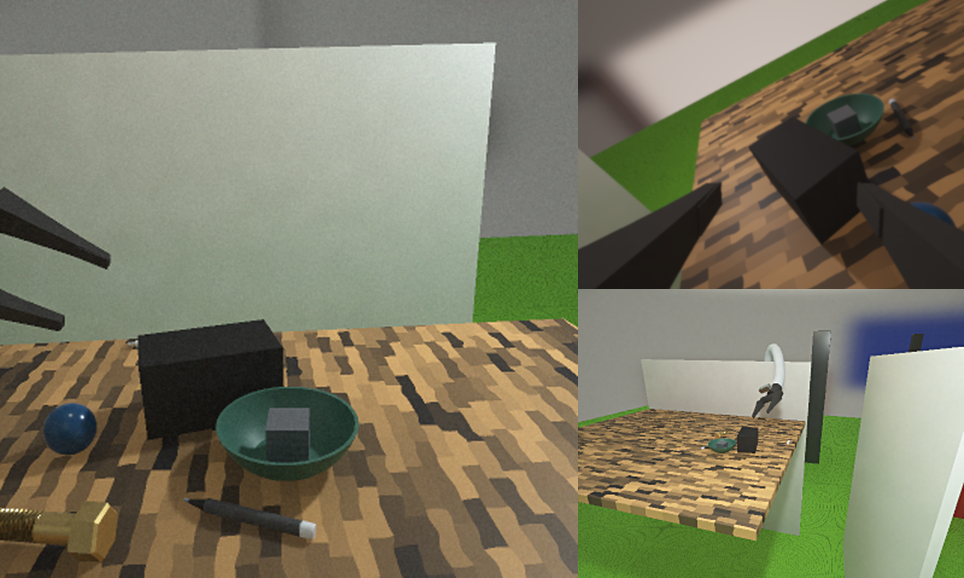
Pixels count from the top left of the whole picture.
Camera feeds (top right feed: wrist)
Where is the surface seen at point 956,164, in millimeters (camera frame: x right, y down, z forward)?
(192, 21, 230)

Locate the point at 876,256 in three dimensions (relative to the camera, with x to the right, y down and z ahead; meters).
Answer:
(0.092, 0.098, 0.202)

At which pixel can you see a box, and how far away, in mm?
[812,175], 209 mm

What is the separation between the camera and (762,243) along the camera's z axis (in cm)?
26.8

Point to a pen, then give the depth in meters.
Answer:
(901,118), 0.305 meters

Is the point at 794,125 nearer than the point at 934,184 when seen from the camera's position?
No

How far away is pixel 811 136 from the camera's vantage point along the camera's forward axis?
0.843 feet

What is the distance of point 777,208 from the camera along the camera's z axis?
29.7 centimetres

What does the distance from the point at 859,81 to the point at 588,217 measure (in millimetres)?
707

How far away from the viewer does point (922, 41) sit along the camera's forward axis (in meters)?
0.470

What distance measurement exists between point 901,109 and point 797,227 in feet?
0.762

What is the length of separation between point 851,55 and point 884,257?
20.29 inches

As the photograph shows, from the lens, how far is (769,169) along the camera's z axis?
0.801 feet

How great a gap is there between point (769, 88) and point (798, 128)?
401 millimetres

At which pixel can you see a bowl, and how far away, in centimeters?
[860,105], 35.3 centimeters

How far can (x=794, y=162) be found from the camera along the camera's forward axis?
9.23 inches

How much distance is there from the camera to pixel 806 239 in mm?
246

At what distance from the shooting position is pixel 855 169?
0.214m

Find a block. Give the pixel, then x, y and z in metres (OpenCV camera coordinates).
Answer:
(844, 121), at (0.103, -0.032, 0.316)
